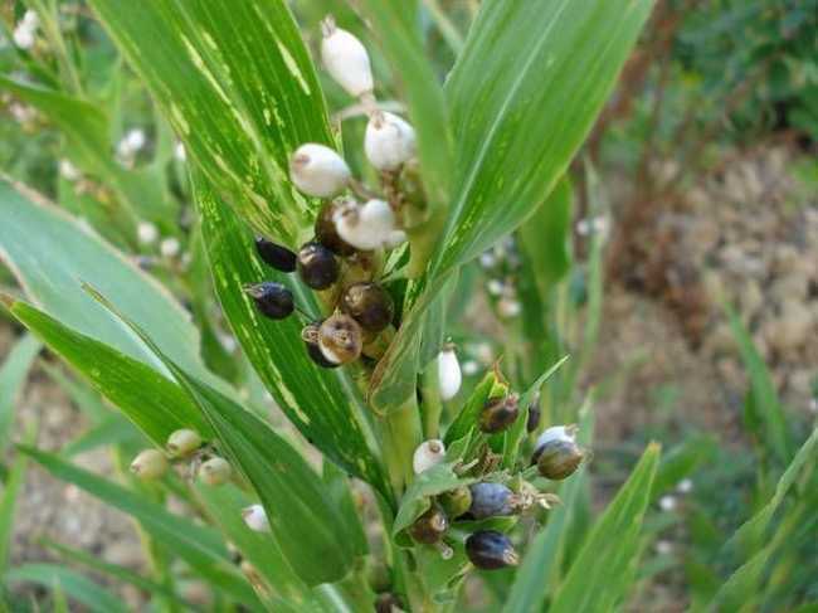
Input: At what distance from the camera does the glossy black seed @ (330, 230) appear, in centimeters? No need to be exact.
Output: Looks like 21 cm.
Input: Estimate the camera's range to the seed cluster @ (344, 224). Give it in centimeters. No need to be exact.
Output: Roughly 20 cm.
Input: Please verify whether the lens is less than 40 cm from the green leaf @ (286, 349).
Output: Yes.
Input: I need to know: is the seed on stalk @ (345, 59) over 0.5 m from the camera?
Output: No.
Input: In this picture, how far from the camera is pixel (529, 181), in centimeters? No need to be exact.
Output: Around 21 cm.
